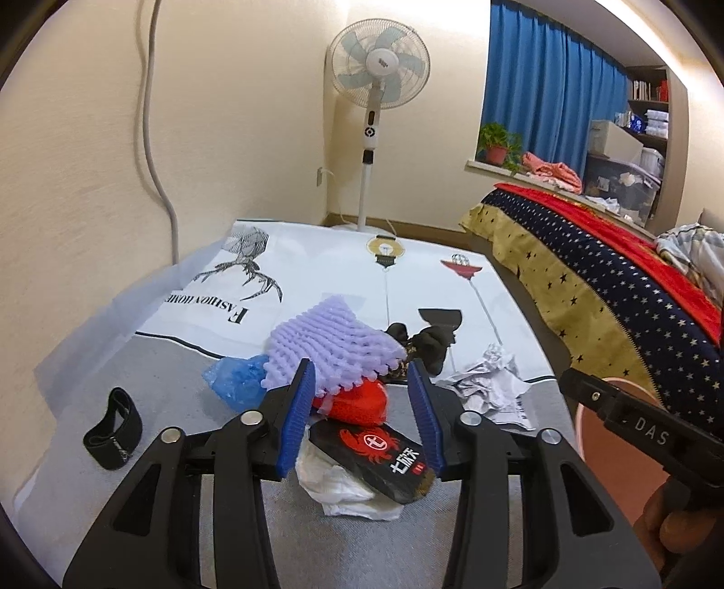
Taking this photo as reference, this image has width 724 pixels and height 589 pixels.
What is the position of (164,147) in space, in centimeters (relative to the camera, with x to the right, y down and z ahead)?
(-24.1, -18.0, 23.9)

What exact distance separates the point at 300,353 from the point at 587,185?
2.76m

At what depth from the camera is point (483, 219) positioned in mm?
985

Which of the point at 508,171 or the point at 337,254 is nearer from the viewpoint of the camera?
the point at 337,254

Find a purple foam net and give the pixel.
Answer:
(331,345)

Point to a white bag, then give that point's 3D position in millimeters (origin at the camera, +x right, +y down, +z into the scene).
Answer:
[340,490], at (-13, 113, 134)

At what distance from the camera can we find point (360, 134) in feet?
4.24

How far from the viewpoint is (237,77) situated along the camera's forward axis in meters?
0.33

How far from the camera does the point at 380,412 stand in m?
0.19

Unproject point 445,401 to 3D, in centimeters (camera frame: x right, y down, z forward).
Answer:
(2.8, 3.6, 8.8)

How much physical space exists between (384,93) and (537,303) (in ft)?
3.35

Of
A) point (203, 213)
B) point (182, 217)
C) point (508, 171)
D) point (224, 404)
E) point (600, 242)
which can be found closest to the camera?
point (224, 404)

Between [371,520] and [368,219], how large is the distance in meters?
1.48

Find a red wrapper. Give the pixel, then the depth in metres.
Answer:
(362, 401), 0.185 metres

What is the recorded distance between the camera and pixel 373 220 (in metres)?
1.51

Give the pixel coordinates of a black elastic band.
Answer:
(113, 428)

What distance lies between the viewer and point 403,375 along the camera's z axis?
0.24 m

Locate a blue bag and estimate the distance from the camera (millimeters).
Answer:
(235, 381), 170 millimeters

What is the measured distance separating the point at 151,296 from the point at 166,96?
9.80 inches

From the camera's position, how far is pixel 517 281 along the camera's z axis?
2.371ft

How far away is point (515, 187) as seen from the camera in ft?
2.85

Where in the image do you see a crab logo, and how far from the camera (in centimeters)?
(375, 441), 17.2 centimeters
